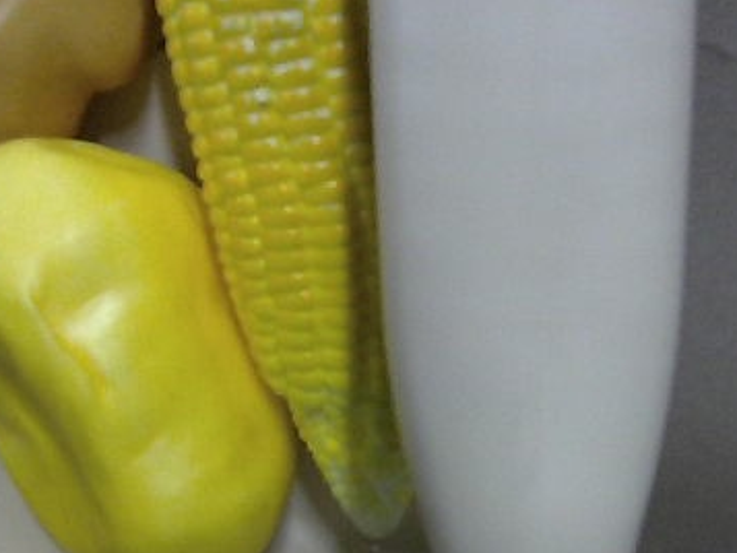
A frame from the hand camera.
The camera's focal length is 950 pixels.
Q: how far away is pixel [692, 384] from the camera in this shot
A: Approx. 21.3cm
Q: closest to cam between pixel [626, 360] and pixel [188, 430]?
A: Pixel [626, 360]
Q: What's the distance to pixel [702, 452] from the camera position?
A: Approx. 21.5cm
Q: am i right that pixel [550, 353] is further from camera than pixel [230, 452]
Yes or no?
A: No
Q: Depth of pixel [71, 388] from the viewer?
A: Approx. 17.2cm
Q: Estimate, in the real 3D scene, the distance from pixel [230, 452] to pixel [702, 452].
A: Approx. 11.0cm
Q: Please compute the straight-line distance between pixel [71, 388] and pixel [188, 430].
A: Approx. 2.2cm
